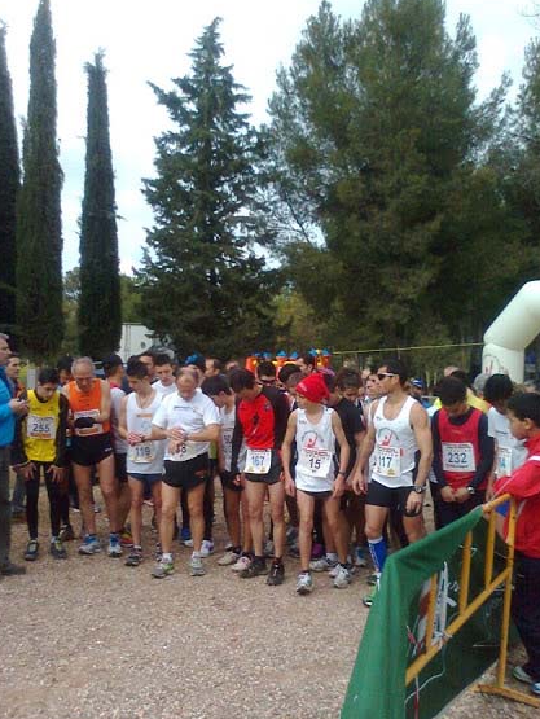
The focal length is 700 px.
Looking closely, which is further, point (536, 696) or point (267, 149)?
point (267, 149)

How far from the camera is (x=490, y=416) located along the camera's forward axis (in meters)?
5.90

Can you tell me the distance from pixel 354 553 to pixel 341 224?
22.7 meters

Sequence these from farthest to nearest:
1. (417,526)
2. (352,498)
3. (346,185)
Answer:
(346,185) > (352,498) > (417,526)

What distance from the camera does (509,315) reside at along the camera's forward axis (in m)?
13.5

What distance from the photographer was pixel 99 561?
6507mm

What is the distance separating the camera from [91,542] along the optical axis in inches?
266

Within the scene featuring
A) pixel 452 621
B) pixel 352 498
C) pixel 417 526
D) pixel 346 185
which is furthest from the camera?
pixel 346 185

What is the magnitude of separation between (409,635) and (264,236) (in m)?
25.9

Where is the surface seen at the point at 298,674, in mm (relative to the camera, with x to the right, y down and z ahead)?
(173, 1910, 4182)

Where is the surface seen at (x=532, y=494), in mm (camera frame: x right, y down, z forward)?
(1469, 753, 3865)

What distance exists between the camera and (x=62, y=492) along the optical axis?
6.79 meters

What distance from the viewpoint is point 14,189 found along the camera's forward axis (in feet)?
84.8

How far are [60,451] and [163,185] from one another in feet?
69.8

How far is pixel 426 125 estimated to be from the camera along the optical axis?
26.4m

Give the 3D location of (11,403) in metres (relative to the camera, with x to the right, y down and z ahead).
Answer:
(-2.15, 0.37, 5.81)

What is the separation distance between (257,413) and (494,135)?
26.2m

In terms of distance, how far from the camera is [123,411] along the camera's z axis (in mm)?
6865

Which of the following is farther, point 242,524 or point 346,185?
point 346,185

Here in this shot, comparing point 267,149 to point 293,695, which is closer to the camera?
point 293,695

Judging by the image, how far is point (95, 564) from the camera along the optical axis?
6421 millimetres

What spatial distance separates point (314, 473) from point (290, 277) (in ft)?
74.6

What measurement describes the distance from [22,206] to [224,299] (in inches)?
309
